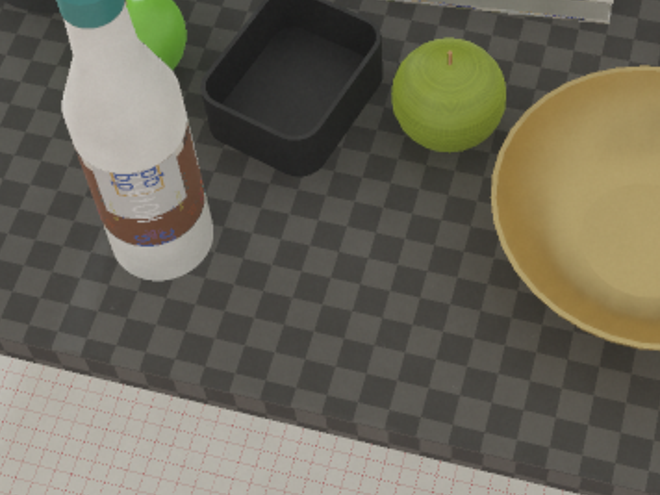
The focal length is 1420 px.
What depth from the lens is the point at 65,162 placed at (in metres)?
0.867

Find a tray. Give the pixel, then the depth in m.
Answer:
(293, 80), 0.884 m

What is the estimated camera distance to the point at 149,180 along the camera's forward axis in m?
0.733

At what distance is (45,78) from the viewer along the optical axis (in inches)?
35.39

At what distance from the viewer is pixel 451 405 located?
77.6cm

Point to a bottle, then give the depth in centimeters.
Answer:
(130, 128), 69.7 centimeters
